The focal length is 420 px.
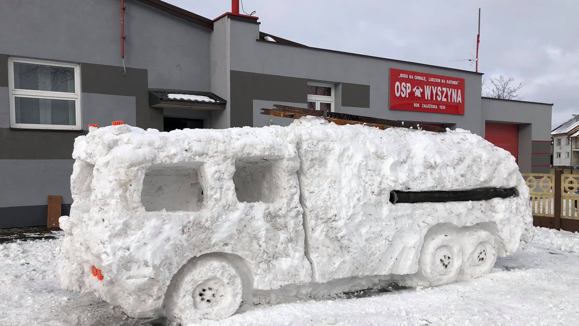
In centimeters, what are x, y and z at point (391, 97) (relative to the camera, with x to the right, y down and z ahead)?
(279, -181, 1159)

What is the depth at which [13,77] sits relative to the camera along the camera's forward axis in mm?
8031

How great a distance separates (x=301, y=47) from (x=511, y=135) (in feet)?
31.0

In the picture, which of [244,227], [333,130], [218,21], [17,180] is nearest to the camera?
[244,227]

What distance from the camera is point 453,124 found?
42.9ft

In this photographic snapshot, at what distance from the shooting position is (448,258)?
5.01 m

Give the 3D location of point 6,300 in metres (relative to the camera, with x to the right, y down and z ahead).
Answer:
(-2.92, 1.42, 4.36)

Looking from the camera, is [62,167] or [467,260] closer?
[467,260]

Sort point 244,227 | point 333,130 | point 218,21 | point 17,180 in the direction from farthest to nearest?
point 218,21 → point 17,180 → point 333,130 → point 244,227

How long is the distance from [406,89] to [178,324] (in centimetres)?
979

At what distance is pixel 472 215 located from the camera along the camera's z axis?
16.7 feet

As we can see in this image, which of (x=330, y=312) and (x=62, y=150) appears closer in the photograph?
(x=330, y=312)

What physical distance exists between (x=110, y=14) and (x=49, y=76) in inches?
69.3

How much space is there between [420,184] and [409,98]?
7.65 metres

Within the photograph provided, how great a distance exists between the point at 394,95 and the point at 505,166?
651cm

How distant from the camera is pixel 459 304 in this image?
4.27m

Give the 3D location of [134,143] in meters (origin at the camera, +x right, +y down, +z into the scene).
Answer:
(-1.30, -0.16, 3.54)

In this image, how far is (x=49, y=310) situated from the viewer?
13.6 ft

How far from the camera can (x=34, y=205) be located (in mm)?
8117

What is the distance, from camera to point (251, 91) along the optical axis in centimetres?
973

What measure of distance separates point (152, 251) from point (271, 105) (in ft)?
23.1

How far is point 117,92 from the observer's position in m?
8.80

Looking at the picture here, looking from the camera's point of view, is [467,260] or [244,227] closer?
[244,227]
